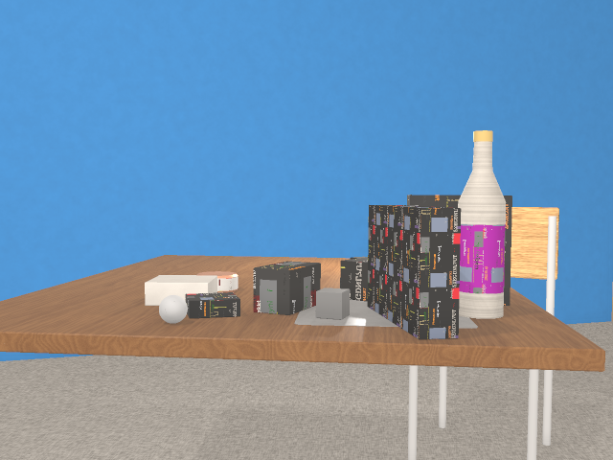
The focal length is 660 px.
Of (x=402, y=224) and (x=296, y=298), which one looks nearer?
(x=402, y=224)

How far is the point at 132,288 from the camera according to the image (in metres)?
1.371

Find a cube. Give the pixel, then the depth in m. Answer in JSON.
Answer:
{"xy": [332, 303], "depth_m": 1.044}

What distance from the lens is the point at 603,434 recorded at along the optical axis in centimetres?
248.8

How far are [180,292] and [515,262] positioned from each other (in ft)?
5.189

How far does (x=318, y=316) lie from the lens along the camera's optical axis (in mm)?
1054

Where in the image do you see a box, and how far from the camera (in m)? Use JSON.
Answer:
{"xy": [285, 287], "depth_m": 1.077}

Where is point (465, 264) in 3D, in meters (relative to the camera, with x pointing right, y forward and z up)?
(0.256, 1.073, -0.056)

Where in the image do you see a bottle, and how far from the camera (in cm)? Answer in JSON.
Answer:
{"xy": [482, 237], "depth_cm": 105.5}

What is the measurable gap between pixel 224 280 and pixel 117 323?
338 mm

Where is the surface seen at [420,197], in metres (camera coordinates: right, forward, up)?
(0.205, 1.189, 0.057)

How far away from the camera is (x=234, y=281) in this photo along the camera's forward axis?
4.374 ft

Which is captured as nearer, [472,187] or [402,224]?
[402,224]

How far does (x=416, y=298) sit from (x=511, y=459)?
62.71 inches

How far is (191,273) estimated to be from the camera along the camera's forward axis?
1645mm

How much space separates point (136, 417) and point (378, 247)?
6.166ft

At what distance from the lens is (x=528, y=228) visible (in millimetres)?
2382

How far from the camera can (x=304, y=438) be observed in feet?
7.958

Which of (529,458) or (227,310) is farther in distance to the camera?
(529,458)

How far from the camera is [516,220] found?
2399mm
